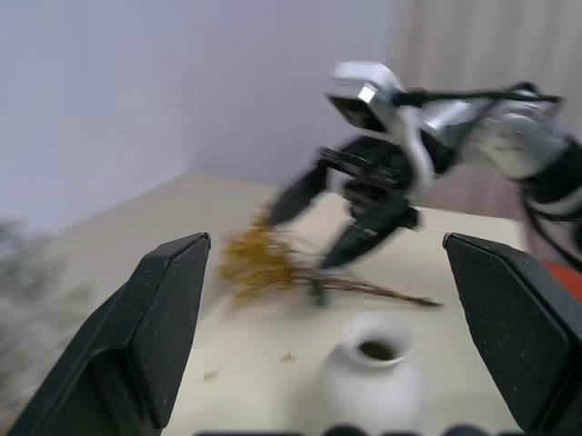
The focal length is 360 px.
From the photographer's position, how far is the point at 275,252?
18.40 inches

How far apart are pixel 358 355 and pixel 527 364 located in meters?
0.171

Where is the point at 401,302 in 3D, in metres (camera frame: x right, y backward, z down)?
(0.141, -0.460, 0.106)

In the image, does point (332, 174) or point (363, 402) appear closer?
point (363, 402)

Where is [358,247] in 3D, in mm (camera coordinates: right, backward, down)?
(45, -241, 19)

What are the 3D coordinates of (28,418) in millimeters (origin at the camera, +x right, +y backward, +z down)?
(-37, -50, 28)

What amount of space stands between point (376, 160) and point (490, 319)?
0.202m

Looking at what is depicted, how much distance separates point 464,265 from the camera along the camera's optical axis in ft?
0.303

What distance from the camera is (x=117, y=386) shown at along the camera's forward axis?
60mm

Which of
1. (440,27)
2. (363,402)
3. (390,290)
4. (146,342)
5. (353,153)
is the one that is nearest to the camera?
(146,342)

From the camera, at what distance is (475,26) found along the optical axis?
94.9 centimetres

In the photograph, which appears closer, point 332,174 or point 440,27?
point 332,174

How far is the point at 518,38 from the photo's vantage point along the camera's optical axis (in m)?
0.946

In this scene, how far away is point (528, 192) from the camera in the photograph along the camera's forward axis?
0.329m

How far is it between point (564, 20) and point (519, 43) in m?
0.113

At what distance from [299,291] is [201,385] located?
0.176 meters

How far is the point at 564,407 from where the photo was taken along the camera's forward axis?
2.44 inches

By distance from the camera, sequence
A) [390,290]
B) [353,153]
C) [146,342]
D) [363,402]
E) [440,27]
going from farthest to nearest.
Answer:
[440,27] → [390,290] → [353,153] → [363,402] → [146,342]

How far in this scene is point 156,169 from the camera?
85.0cm

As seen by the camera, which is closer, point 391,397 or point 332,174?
point 391,397

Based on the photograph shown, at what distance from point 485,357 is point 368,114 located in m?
0.207

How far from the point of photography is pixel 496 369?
0.079 meters

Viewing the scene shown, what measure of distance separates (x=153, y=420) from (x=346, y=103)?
0.236m
